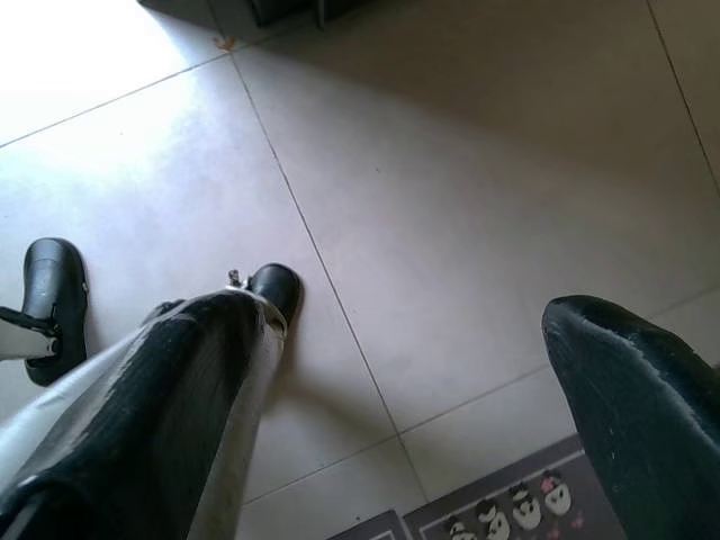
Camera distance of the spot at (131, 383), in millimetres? It's about 61 millimetres away.
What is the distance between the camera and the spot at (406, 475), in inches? About 25.8 inches from the camera.
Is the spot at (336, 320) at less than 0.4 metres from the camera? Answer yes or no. no
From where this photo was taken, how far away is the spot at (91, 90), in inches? 23.3 inches from the camera.
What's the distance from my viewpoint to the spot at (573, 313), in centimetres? It's 8.7 centimetres away.
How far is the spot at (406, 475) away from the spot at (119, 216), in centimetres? They're about 54.2 centimetres apart.
